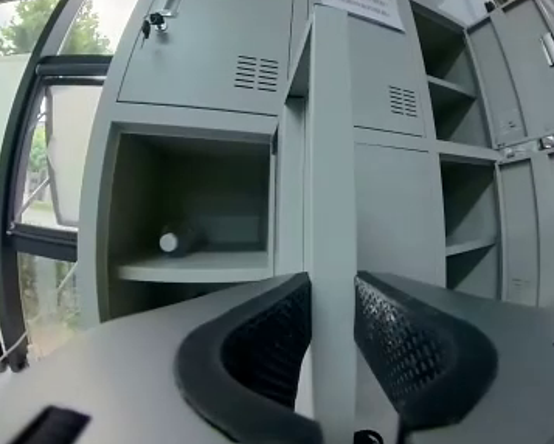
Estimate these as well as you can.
**How far does the point at 140,19 lie from the point of view of this shot? (Unit: inches) A rough figure will do. Reply in plain English.**
It's 11 in away.

**Which of these is closer to the viewer: the point at 334,201 or the point at 453,303? Reply in plain English.**
It's the point at 453,303.

**Q: distance between the point at 453,303 and the point at 140,19? (Unit: inches) A rough figure will do. Reply in plain English.**
Best guess: 20 in.

**From where the camera stands, is the point at 379,228 or the point at 331,294 closer? Reply in plain English.**
Pretty sure it's the point at 331,294.

**hey which is further back, the point at 270,319 or the point at 506,157
Reply in plain English.**
The more distant is the point at 506,157.

**Report the point-to-point distance between the point at 379,228 and the point at 331,294. (Unit: inches) A rough figure will do. Reply in plain English.**
Approximately 12 in.

